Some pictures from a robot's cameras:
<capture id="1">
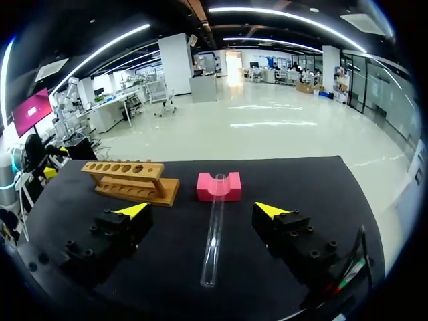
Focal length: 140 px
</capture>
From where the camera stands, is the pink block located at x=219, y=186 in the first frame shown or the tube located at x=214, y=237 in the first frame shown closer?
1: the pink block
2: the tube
2
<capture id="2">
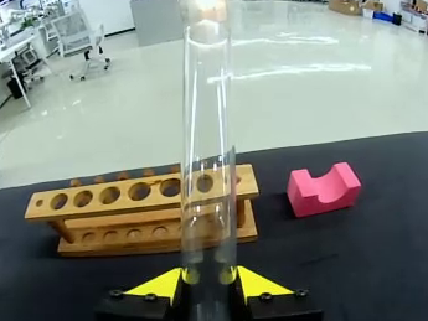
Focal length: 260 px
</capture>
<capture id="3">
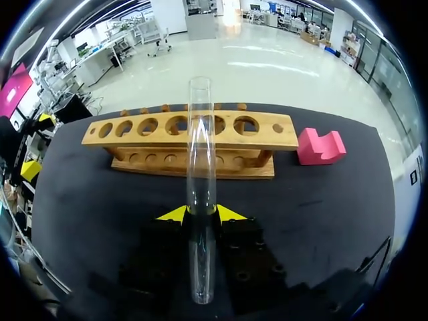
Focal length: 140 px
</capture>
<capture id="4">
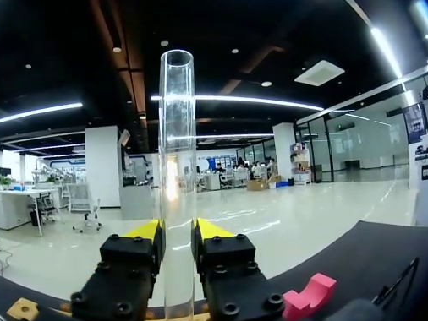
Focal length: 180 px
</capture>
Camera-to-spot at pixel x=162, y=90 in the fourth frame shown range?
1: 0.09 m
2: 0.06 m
1
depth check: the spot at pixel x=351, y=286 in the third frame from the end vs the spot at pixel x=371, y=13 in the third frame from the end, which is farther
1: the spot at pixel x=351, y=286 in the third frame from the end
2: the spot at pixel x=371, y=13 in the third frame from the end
2
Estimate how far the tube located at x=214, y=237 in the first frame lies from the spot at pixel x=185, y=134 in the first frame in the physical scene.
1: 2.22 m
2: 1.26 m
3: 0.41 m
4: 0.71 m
1
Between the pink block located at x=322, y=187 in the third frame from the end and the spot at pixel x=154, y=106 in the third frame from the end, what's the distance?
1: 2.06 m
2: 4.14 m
1
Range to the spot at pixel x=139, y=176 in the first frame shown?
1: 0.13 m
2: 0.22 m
2
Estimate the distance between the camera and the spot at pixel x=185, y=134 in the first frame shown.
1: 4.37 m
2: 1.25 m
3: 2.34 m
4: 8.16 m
3
